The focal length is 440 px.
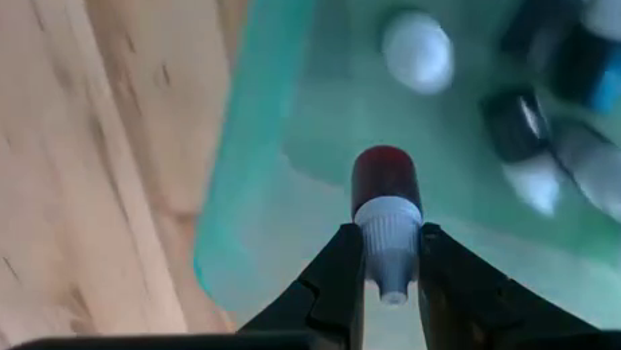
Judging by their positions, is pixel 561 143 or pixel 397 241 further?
pixel 561 143

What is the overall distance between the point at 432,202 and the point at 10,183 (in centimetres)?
17.0

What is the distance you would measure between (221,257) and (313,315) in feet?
0.449

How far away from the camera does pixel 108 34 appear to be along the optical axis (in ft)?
0.497

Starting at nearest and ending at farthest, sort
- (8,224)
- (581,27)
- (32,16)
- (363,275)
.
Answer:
(363,275)
(581,27)
(32,16)
(8,224)

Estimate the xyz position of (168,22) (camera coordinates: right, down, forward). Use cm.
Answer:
(-4.7, -5.1, 14.7)

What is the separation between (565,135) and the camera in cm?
14.3

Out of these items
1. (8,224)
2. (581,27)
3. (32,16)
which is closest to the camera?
(581,27)

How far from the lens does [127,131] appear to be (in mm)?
168

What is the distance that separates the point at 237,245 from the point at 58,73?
0.304 ft

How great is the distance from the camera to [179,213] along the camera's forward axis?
184 millimetres

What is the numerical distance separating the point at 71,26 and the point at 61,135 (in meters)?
0.043

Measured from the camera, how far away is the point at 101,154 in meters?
0.174

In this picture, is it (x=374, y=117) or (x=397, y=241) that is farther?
(x=374, y=117)

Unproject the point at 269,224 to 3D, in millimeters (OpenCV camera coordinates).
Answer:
(-16, 20, 183)

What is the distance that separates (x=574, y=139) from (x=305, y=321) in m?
0.125

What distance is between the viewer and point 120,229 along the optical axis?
0.191 meters

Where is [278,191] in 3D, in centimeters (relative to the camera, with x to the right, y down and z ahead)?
(-1.2, 0.7, 17.5)

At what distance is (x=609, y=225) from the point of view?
0.551ft

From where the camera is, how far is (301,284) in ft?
0.243

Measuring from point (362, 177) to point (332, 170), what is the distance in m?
0.053

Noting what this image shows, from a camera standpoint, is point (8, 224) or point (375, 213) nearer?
point (375, 213)

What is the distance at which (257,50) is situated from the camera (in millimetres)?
149
